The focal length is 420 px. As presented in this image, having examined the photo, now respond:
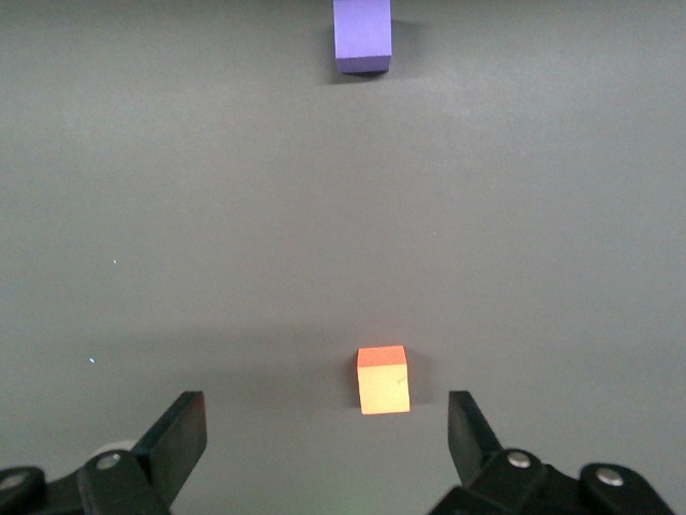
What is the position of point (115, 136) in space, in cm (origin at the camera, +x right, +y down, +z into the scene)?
(-30.1, -15.9, 53.6)

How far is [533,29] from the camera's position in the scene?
489 millimetres

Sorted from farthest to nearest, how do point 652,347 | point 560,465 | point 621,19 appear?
point 560,465, point 652,347, point 621,19

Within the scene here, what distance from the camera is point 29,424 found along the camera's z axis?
2.019 feet

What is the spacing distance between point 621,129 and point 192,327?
0.611 metres

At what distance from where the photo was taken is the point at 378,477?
0.600 metres

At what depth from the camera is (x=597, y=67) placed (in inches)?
19.39

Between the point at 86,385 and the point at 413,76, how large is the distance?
62.3 cm

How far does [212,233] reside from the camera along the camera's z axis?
55.2 centimetres

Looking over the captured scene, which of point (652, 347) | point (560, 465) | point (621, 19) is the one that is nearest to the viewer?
point (621, 19)

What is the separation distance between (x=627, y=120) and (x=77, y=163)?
0.702 m

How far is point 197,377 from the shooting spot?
23.16 inches

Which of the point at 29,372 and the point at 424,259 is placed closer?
the point at 424,259

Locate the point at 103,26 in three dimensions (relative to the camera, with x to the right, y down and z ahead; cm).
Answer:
(-30.3, -29.1, 51.4)

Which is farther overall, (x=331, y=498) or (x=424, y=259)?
(x=331, y=498)

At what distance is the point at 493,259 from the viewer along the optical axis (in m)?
0.538

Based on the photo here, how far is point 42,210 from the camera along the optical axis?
55.9cm

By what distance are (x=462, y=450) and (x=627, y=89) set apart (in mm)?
542

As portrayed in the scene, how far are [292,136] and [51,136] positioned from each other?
319 mm

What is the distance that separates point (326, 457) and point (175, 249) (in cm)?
36.5

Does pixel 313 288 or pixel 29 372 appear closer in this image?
pixel 313 288

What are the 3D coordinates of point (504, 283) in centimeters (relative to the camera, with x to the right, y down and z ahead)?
(20.8, 3.2, 54.2)

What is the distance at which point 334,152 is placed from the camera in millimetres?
526
